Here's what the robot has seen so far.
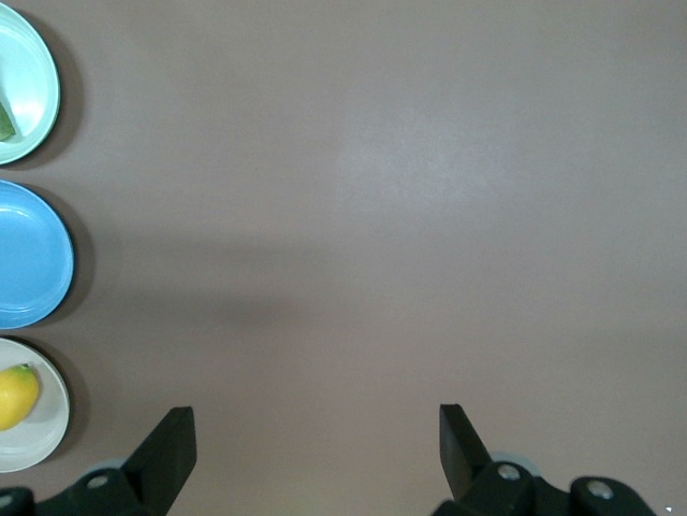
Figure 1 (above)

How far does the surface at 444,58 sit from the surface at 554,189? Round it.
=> 23 centimeters.
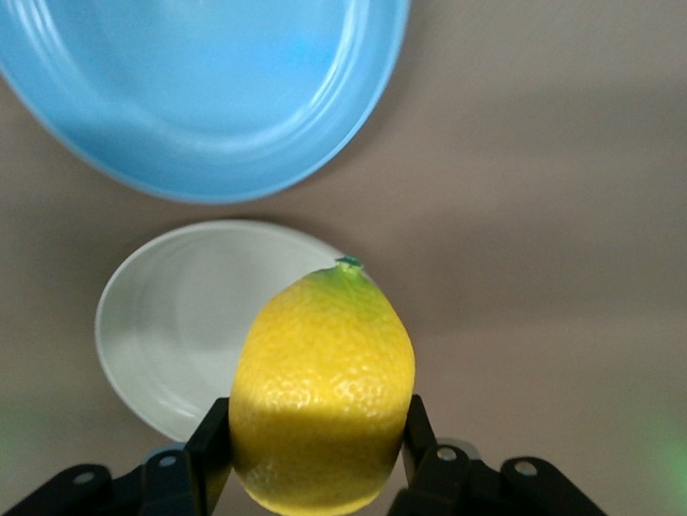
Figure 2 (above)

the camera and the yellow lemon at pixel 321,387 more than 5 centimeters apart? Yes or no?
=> Yes.
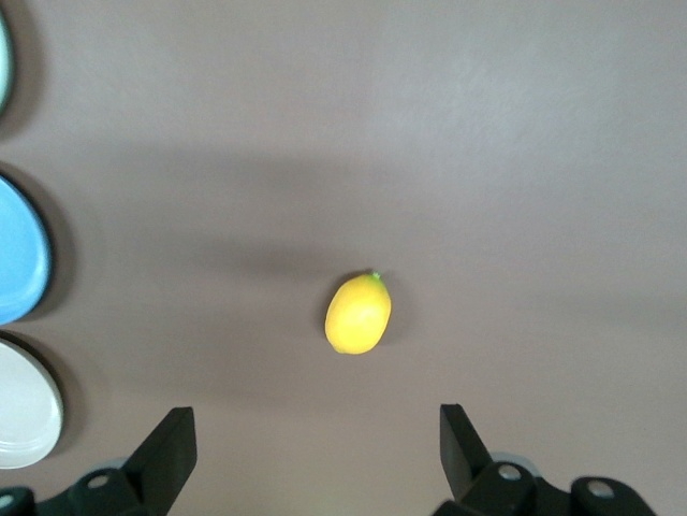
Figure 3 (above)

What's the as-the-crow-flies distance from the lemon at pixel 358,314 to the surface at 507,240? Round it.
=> 18 centimeters.
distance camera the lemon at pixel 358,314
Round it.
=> 40 centimeters.
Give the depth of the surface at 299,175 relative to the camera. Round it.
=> 44 centimeters.
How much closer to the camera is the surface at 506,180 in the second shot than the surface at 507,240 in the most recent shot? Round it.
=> 19 centimeters.
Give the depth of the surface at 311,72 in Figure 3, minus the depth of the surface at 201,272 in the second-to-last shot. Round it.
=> 13 centimeters.
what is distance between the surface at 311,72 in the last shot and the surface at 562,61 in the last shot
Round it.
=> 24 centimeters.
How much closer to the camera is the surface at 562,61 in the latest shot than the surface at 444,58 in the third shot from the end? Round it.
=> 15 centimeters.
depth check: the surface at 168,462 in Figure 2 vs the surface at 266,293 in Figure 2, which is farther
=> The surface at 266,293 in Figure 2.
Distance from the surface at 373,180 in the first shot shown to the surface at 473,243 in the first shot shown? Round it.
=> 16 centimeters.
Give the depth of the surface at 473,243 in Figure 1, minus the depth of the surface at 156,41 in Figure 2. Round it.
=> 36 centimeters.
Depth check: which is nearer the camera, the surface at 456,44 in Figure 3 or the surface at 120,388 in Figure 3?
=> The surface at 456,44 in Figure 3.
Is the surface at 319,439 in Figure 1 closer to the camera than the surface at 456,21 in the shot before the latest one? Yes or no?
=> No.
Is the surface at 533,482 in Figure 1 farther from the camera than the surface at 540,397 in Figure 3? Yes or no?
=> No.
